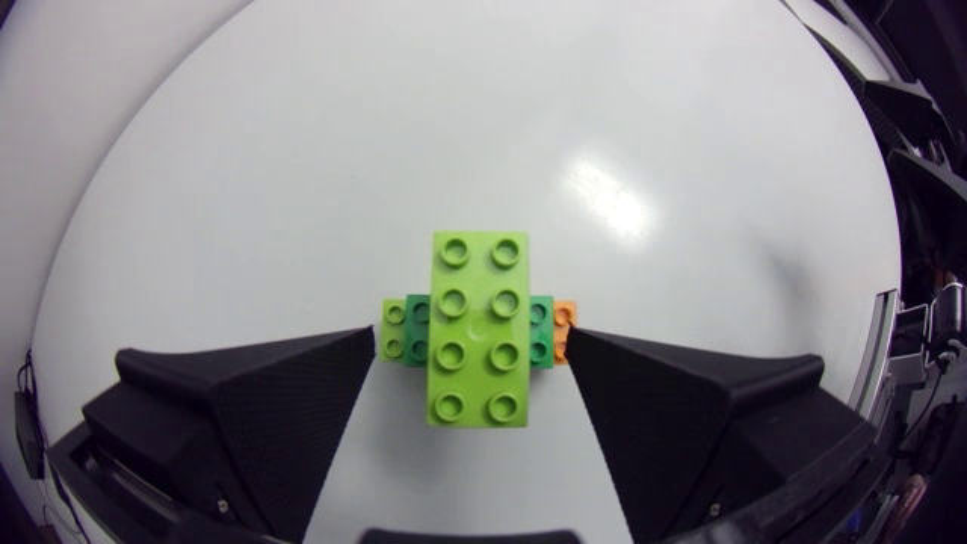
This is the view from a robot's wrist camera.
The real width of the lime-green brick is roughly 30 mm.
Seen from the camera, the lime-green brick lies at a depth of 96 mm.
